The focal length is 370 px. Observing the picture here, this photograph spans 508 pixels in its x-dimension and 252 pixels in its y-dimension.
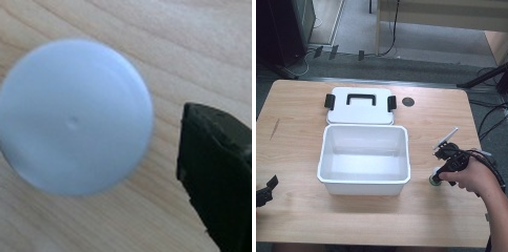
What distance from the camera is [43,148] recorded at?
90 millimetres

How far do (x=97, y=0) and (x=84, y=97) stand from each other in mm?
62

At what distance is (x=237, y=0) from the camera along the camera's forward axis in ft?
0.478

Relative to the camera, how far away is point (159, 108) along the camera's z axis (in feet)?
0.493

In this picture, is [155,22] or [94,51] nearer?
[94,51]

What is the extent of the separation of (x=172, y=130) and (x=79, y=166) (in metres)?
0.057

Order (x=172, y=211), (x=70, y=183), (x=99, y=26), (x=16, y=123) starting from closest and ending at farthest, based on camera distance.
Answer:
1. (x=16, y=123)
2. (x=70, y=183)
3. (x=99, y=26)
4. (x=172, y=211)

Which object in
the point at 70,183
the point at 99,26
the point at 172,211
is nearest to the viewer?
the point at 70,183

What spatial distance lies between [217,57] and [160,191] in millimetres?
58

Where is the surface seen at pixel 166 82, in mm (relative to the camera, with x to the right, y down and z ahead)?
(15, -17, 148)

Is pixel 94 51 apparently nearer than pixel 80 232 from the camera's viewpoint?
Yes

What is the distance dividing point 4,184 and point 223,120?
0.093 m

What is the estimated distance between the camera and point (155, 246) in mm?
164

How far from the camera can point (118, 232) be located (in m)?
0.160

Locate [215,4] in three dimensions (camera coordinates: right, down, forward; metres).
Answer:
(0.032, -0.045, 0.144)

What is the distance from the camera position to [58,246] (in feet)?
0.515

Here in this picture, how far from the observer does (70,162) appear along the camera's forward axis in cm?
10.4

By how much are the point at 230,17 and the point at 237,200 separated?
0.088 m

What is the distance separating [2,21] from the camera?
13.2cm

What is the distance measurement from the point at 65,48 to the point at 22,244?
100mm

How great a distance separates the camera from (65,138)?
9.0cm

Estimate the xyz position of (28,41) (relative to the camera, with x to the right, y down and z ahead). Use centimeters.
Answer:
(-3.7, -3.2, 13.5)

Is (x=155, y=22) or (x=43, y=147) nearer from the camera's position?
(x=43, y=147)
